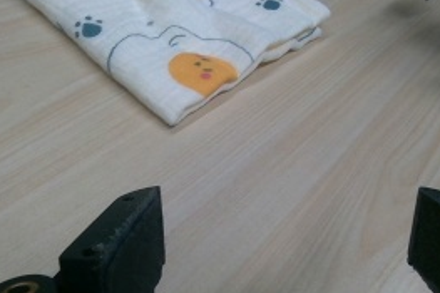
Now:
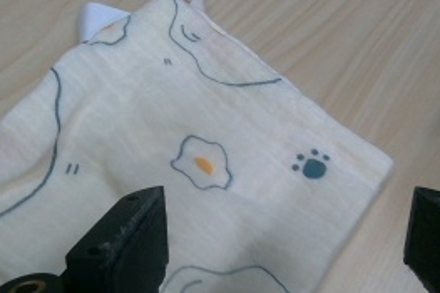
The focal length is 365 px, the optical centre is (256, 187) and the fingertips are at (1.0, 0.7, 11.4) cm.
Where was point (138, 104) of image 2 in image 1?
out of view
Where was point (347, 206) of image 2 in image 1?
[291, 23]
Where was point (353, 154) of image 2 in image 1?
[301, 2]
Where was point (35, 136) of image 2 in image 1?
out of view
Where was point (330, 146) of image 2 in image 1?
out of view
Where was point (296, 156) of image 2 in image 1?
out of view
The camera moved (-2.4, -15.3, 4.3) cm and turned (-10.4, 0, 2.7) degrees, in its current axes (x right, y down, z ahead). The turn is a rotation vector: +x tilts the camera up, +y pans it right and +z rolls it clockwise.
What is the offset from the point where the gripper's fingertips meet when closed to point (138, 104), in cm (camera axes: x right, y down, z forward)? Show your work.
Match in image 1: out of view, so can't triangulate
Depth by eye ≈ 16.2 cm
Right of the camera = (x - centre x) * depth / focal length = (138 - 256) * 16.2 / 365 = -5.2 cm
Down from the camera = (y - centre y) * depth / focal length = (104 - 187) * 16.2 / 365 = -3.7 cm
From the fingertips = (right, down, depth) - fingertips = (-5.2, -3.7, 16.2) - (1.0, 0.7, 11.4) = (-6.2, -4.4, 4.8) cm
Is that point where the fingertips would close? no
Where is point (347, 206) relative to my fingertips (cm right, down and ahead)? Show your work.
Match in image 1: (291, 23)
Lens distortion: small
Without the rotation = (291, 23) rotated by (10.4, 0, -2.7) degrees = (285, -66)
Disparity in y = -66 - 206 = -272 px
Pixels from centre = -66 - 187 = -253 px
Depth = (focal length * move down - pixels from centre * move ahead) / disparity = (365 * (-15.3) - (-253) * 4.3) / (-272) = (-5584.5 - (-1087.9)) / (-272) = -4496.6 / (-272) = 16.5 cm
Right of the camera = (x - centre x) * depth / focal length = (347 - 256) * 16.5 / 365 = 4.1 cm
Down from the camera = (y - centre y) * depth / focal length = (206 - 187) * 16.5 / 365 = 0.9 cm
From the fingertips = (right, down, depth) - fingertips = (4.1, 0.9, 16.5) - (1.0, 0.7, 11.4) = (3.1, 0.2, 5.1) cm
Is that point where the fingertips would close? no
